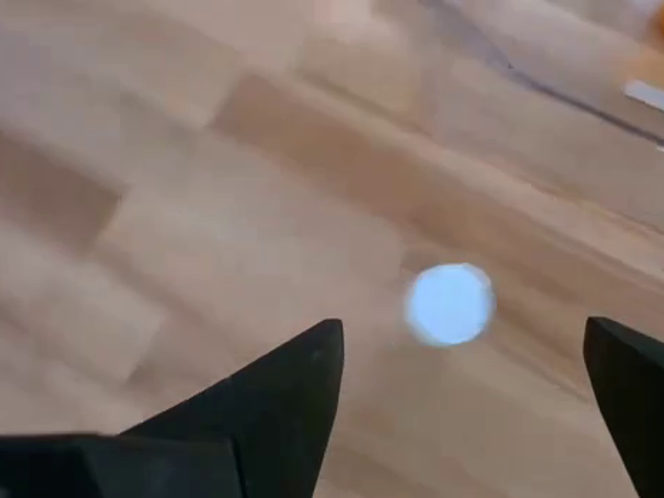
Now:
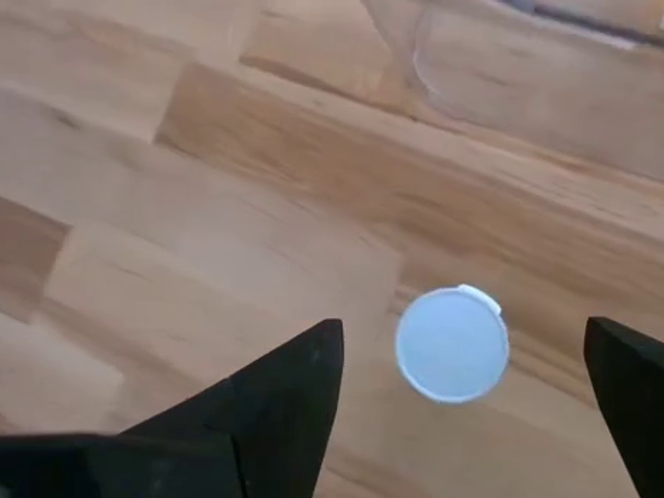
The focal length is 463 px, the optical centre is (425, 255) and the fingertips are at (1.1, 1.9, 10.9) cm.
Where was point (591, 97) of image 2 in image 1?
[567, 140]
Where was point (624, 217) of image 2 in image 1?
[584, 235]
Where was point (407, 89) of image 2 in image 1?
[429, 114]
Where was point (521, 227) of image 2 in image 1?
[505, 233]
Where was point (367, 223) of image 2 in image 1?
[382, 217]
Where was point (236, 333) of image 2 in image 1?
[262, 294]
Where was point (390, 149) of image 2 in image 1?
[409, 160]
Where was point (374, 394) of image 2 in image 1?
[376, 352]
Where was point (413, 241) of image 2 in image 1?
[417, 235]
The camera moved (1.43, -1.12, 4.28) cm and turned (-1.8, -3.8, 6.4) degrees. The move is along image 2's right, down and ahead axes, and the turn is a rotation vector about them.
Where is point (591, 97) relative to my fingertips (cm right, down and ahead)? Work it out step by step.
Same point in image 1: (567, 140)
Lens distortion: small
With the camera's turn undone = (567, 140) rotated by (1.8, 3.8, -6.4) degrees = (588, 104)
Disparity in y = 104 - 97 = 7 px, too small to triangulate
Depth: about 17.1 cm
Right of the camera = (x - centre x) * depth / focal length = (591 - 425) * 17.1 / 463 = 6.1 cm
Down from the camera = (y - centre y) * depth / focal length = (97 - 255) * 17.1 / 463 = -5.8 cm
Offset = (right, down, depth) - fingertips = (6.1, -5.8, 17.1) - (1.1, 1.9, 10.9) = (5.0, -7.7, 6.2) cm
Between the fingers? no
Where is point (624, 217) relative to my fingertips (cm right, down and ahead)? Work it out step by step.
Same point in image 1: (584, 235)
Lens distortion: small
With the camera's turn undone = (584, 235) rotated by (1.8, 3.8, -6.4) degrees = (615, 200)
Disparity in y = 200 - 217 = -17 px
Pixels from centre = 200 - 255 = -55 px
Depth = (focal length * move down - pixels from centre * move ahead) / disparity = (463 * (-1.12) - (-55) * 4.28) / (-17) = (-518.56 - (-235.4)) / (-17) = -283.16 / (-17) = 16.7 cm
Right of the camera = (x - centre x) * depth / focal length = (624 - 425) * 16.7 / 463 = 7.2 cm
Down from the camera = (y - centre y) * depth / focal length = (217 - 255) * 16.7 / 463 = -1.4 cm
Offset = (right, down, depth) - fingertips = (7.2, -1.4, 16.7) - (1.1, 1.9, 10.9) = (6.1, -3.3, 5.8) cm
Between the fingers? no
